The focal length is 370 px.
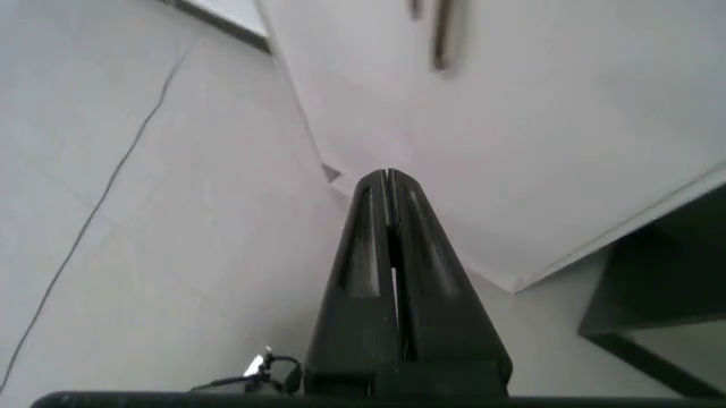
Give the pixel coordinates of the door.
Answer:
[545,125]

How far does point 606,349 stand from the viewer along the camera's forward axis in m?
0.783

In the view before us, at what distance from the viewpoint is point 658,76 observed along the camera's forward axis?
22.3 cm

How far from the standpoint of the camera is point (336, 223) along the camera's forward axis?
960mm

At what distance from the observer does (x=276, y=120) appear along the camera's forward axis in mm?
1105

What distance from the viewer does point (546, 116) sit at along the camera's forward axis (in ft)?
0.977

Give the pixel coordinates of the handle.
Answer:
[441,42]

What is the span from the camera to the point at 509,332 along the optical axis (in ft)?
2.700
